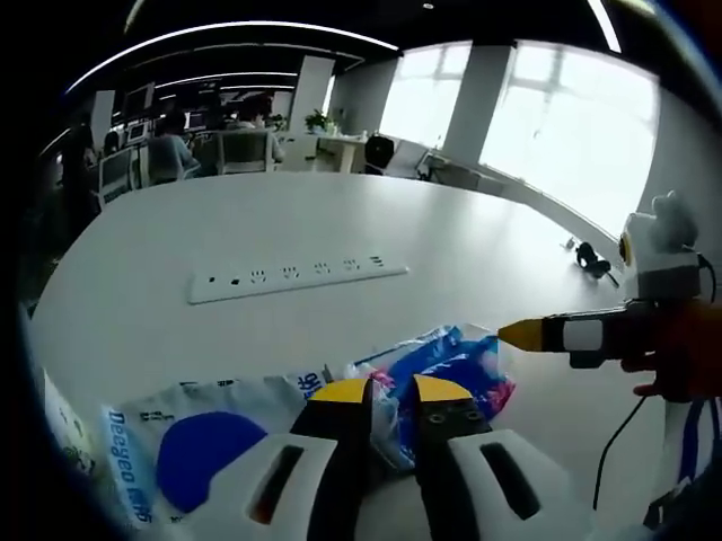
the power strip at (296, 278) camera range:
27.6 cm
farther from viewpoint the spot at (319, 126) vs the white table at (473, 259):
the spot at (319, 126)
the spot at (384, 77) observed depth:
340.1 cm
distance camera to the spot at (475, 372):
19.2 cm
